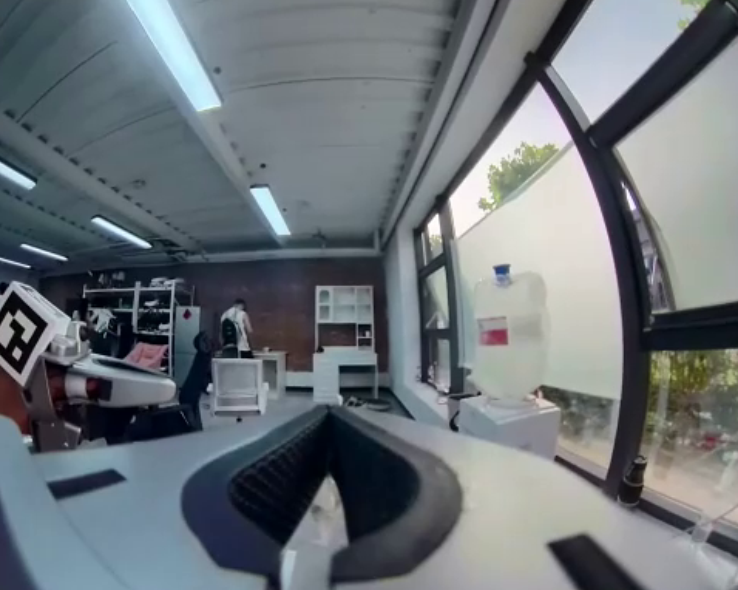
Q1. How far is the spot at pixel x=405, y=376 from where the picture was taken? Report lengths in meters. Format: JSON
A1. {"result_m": 3.21}

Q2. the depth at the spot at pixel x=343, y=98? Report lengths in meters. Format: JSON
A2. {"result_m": 1.51}

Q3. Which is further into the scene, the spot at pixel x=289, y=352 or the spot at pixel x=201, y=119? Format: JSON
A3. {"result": "spot at pixel x=289, y=352"}

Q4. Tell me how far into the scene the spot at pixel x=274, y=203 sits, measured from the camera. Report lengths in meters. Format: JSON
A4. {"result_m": 2.35}

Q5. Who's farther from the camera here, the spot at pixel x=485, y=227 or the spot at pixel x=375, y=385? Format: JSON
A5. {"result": "spot at pixel x=375, y=385"}

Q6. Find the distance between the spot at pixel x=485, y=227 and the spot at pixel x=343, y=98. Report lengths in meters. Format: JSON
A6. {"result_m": 1.57}

